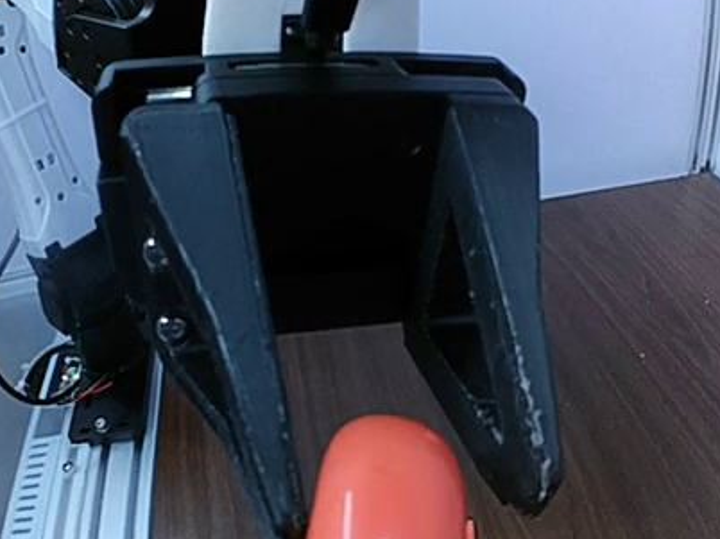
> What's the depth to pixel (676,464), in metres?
about 0.384 m
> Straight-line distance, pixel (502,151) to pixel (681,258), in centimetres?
about 56.4 cm
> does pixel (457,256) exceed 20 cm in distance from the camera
no
